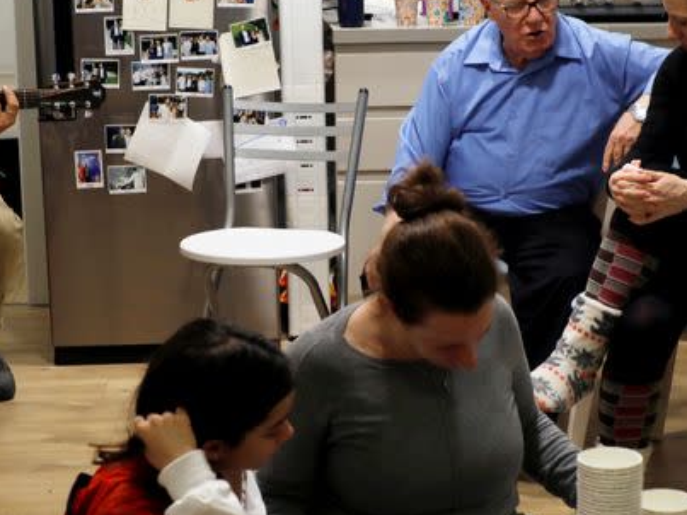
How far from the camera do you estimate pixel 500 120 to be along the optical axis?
3704mm

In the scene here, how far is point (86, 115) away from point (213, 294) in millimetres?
757

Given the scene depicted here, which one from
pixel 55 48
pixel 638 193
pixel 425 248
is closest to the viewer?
pixel 425 248

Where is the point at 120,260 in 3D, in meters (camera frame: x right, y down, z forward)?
(-0.63, 0.01, 4.61)

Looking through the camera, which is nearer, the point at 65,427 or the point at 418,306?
the point at 418,306

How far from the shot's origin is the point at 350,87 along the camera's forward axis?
4.63 metres

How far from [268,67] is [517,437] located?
245 cm

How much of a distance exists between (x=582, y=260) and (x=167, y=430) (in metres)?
1.85

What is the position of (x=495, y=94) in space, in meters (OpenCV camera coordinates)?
(0.34, -0.37, 3.72)

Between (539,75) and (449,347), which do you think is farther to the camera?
(539,75)

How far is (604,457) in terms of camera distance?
69.7 inches

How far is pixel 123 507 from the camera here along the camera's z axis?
192cm

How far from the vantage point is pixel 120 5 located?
14.8ft

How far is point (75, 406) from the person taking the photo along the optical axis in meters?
4.25

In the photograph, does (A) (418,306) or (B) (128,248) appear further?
(B) (128,248)

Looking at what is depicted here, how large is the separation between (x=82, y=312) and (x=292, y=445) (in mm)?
2566

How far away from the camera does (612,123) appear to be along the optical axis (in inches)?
145

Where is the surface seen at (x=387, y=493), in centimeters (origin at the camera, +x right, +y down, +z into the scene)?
(6, 31, 216)

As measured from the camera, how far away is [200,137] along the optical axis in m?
4.52

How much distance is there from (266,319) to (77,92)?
84cm

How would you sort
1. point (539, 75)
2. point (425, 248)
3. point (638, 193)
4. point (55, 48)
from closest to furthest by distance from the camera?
point (425, 248) → point (638, 193) → point (539, 75) → point (55, 48)

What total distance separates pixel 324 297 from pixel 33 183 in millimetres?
1336

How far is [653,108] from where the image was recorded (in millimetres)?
3221
